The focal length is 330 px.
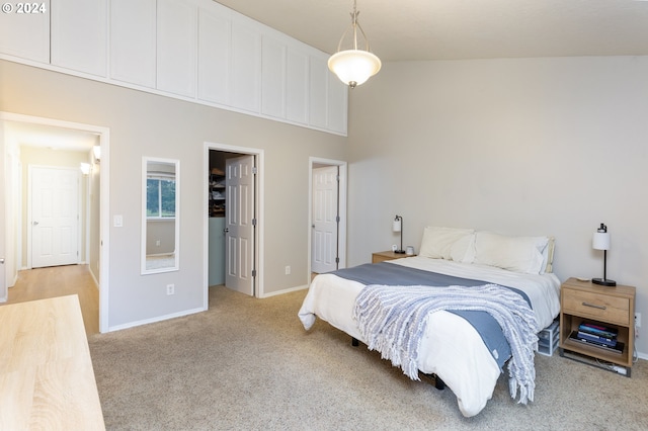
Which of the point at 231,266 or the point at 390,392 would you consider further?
the point at 231,266

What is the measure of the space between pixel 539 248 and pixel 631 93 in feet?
5.21

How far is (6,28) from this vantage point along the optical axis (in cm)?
278

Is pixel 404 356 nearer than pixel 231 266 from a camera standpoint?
Yes

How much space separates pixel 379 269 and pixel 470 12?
96.0 inches

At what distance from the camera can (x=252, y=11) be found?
3.97 m

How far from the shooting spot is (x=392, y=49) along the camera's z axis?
13.7 feet

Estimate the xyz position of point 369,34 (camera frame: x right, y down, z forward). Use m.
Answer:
(0.52, -2.08, 3.83)

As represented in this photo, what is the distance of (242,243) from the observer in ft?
15.7

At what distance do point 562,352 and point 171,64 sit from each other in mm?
4785

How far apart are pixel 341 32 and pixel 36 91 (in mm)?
3229

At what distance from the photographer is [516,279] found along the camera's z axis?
2959 millimetres

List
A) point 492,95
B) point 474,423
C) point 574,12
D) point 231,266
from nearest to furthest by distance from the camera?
1. point 474,423
2. point 574,12
3. point 492,95
4. point 231,266

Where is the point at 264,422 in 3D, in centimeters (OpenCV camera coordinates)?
(-36, 125, 201)

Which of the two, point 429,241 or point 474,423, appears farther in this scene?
point 429,241

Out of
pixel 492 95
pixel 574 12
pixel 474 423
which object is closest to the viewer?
pixel 474 423

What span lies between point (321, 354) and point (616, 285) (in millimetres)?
2646

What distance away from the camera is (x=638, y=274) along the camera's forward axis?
9.75 feet

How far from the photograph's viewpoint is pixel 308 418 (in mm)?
2049

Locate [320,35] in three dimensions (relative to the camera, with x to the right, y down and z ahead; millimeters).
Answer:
(-47, -2370, 4391)

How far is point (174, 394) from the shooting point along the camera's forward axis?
229 cm

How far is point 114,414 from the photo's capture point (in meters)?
2.06

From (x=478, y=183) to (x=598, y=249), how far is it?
1.35 m
